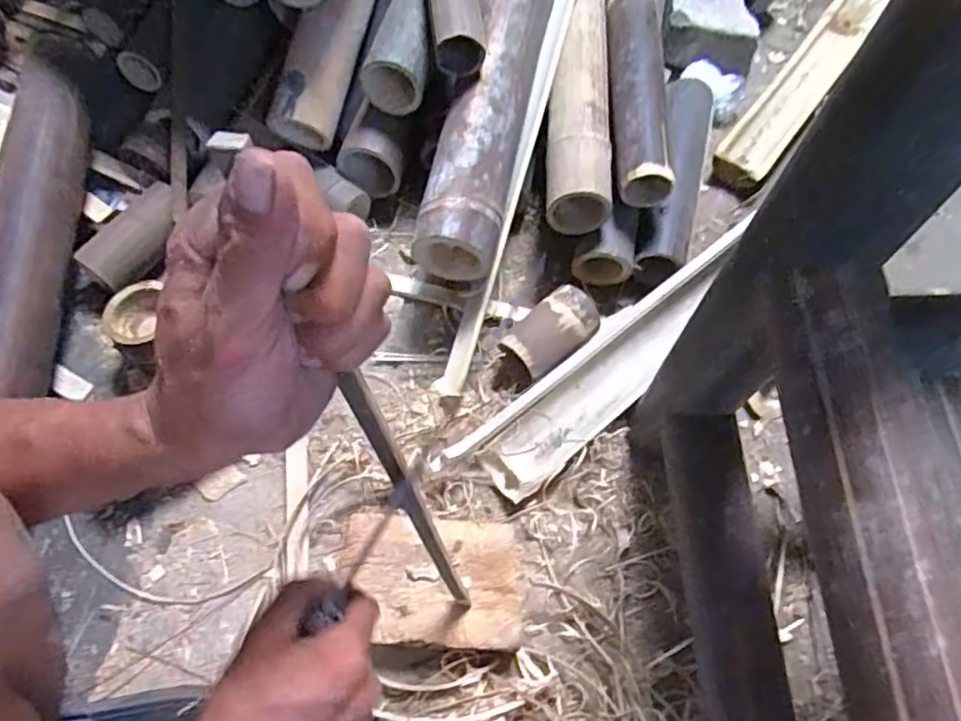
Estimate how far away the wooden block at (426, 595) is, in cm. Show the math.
Opposite edges: (338, 558), (521, 558)
Actual span ~ 17.0 cm
Span in the image = 521 - 338 = 183 px
Focal length ~ 650 px
Distance = focal length * actual span / span in the image = 650 * 17.0 / 183 = 60.4 cm
